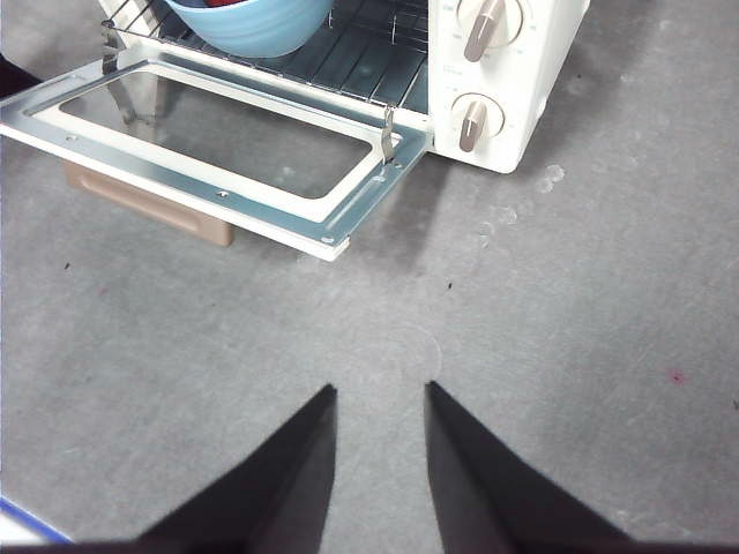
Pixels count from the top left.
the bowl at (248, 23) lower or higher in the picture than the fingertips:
higher
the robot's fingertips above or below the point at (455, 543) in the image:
above
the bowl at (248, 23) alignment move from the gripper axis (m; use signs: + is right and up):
(-0.083, 0.101)
